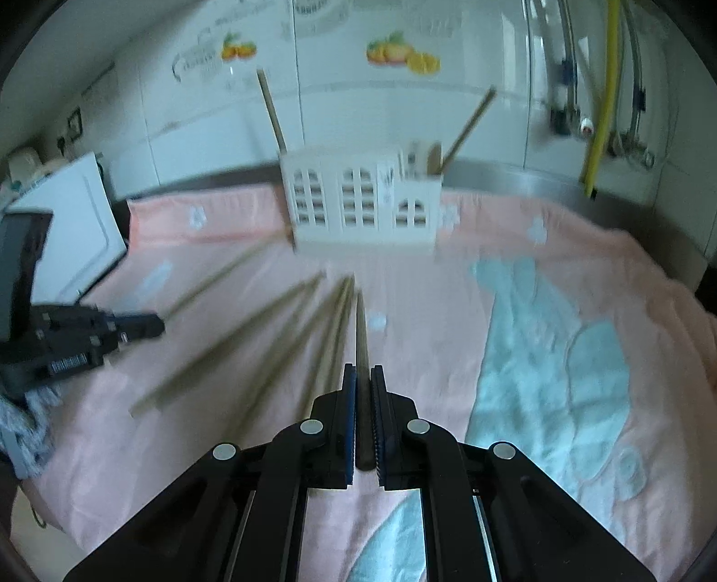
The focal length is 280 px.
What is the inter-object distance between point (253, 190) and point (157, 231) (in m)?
0.24

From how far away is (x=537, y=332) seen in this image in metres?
0.24

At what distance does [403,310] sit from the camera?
279mm

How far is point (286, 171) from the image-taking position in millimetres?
306

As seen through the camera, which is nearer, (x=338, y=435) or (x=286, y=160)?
(x=338, y=435)

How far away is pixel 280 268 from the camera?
353 millimetres

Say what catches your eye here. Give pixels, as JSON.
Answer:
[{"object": "dark chopstick", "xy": [362, 330]}]

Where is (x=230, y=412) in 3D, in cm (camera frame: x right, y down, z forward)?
(-10.3, 9.6, 19.2)

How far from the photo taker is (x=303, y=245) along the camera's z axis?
369 millimetres

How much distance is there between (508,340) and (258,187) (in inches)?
15.40

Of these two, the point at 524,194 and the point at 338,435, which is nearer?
the point at 338,435

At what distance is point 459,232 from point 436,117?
0.558ft

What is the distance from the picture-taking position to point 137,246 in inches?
17.49

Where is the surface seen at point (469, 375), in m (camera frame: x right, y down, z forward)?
(0.092, 0.069, 0.211)

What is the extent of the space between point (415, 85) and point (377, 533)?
46.5 cm

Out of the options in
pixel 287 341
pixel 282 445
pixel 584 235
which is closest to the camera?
pixel 282 445

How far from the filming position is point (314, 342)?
250 millimetres

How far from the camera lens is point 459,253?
36.3cm
